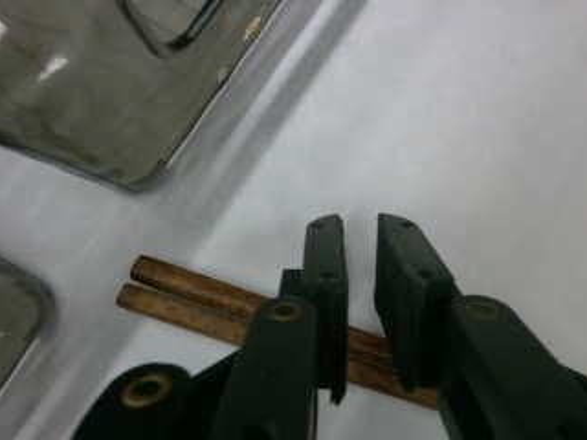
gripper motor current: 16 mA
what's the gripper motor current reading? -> The gripper motor current reads 16 mA.
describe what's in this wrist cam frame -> A black two-jaw gripper is over a pair of brown wooden sticks on a white surface, with parts of two translucent grey plastic items at the left.
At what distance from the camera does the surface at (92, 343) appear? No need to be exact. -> 5 inches.
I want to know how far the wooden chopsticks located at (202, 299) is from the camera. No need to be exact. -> 5 inches.
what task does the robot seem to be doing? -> It looks like it's about to pick up the brown wooden sticks, though nothing is gripped yet.
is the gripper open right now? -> Yes, there's a gap between the two jaws.
